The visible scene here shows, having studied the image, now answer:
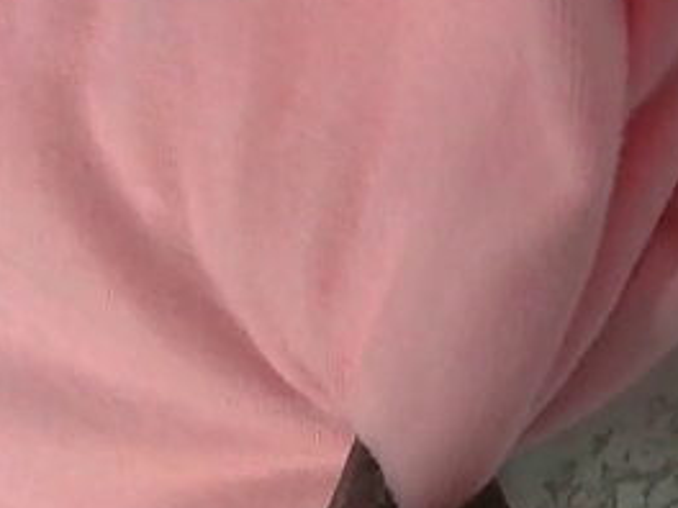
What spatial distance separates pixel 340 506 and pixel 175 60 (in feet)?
0.225

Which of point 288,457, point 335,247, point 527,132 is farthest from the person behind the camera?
point 288,457

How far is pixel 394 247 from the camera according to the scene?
0.127 meters

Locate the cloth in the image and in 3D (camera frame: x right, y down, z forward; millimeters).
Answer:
(186,80), at (-21, -24, 146)

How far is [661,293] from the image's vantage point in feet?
0.369

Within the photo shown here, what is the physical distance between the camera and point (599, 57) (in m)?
0.102

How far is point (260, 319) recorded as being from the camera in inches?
5.89

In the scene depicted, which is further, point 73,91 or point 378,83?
point 73,91

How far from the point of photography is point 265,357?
153 mm

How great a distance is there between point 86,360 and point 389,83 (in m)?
0.081

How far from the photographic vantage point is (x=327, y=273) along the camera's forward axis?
13.8 centimetres

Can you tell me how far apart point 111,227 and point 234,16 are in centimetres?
4.1

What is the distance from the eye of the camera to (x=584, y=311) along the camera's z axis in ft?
0.371

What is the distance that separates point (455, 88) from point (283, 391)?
59 millimetres

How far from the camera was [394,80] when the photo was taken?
12.5 cm

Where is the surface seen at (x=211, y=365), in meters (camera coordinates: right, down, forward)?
(-0.020, 0.018, 0.160)

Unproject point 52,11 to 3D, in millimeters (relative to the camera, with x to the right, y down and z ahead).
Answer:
(-41, -35, 152)

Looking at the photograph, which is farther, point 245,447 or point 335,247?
point 245,447
